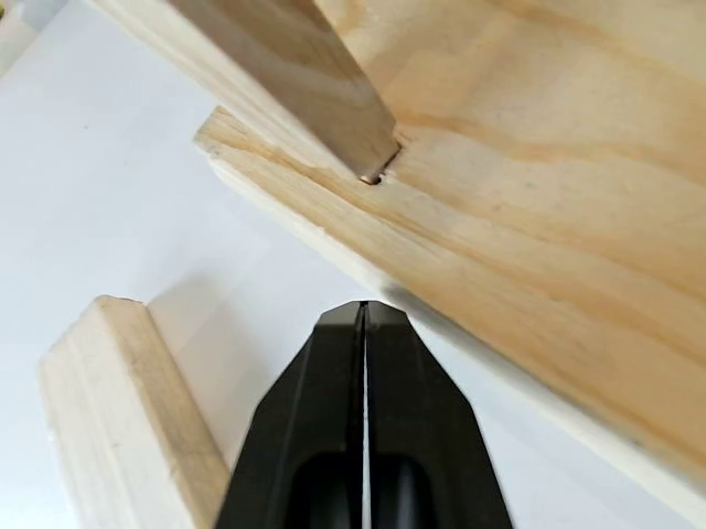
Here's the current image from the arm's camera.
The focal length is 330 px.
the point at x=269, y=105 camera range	0.06 meters
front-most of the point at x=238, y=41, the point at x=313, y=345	the point at x=238, y=41
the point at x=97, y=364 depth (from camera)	0.11 meters
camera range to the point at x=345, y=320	0.09 meters
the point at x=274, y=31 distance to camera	0.05 meters
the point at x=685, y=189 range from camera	0.07 meters
